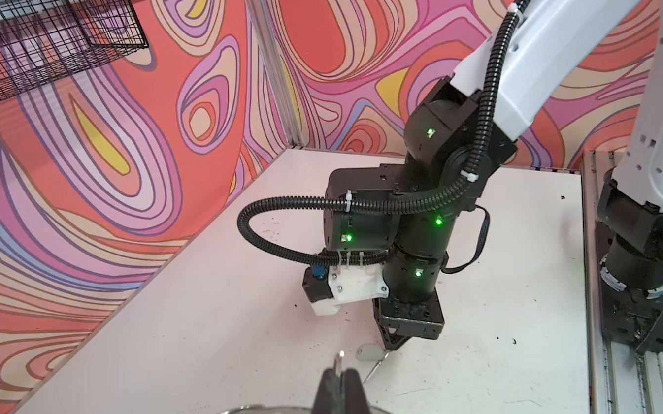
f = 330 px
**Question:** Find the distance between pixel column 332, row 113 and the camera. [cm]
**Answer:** 91.5 cm

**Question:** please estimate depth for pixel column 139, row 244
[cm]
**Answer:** 67.5 cm

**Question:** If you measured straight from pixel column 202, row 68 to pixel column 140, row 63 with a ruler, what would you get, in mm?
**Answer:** 138 mm

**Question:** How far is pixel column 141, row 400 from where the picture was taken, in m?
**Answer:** 0.476 m

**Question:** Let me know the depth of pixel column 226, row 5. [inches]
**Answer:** 30.5 in

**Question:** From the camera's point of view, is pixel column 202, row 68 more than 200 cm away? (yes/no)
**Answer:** no

